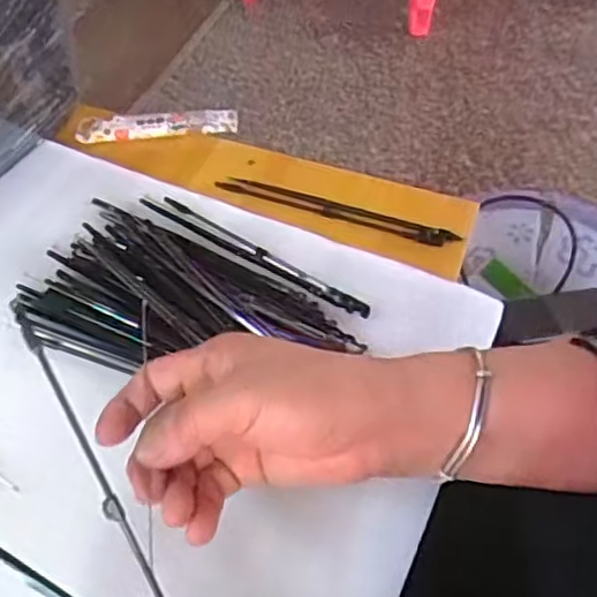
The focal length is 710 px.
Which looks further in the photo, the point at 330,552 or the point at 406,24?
the point at 406,24

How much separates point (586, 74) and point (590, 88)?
0.160 ft

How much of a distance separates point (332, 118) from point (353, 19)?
0.36 m

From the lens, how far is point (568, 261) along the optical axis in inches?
32.16

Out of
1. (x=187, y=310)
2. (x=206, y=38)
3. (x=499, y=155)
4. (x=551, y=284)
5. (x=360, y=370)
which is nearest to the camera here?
(x=360, y=370)

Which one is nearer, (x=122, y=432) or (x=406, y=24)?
(x=122, y=432)

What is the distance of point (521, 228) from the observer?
2.701 feet

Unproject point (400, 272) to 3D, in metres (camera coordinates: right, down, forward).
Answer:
(0.067, -0.018, 0.478)

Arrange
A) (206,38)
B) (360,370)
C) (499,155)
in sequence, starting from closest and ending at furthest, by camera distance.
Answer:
(360,370)
(499,155)
(206,38)

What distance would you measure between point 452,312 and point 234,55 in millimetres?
1271

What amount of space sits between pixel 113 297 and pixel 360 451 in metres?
0.20

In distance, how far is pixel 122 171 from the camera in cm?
54.0

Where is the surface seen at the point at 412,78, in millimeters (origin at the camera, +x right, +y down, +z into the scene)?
(239, -463, 1496)

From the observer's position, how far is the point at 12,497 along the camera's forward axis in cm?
37.4

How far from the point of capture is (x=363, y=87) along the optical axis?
1474mm

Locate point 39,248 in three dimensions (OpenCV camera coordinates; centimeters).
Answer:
(-18.0, -3.5, 48.3)

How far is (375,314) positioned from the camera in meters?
0.46

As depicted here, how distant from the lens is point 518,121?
1.38 m

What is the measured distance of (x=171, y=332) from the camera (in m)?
0.42

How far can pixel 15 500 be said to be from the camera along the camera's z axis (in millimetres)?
374

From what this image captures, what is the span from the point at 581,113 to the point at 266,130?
0.60 meters

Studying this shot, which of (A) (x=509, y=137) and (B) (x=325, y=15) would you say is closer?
(A) (x=509, y=137)

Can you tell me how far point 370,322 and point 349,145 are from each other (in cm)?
94.1
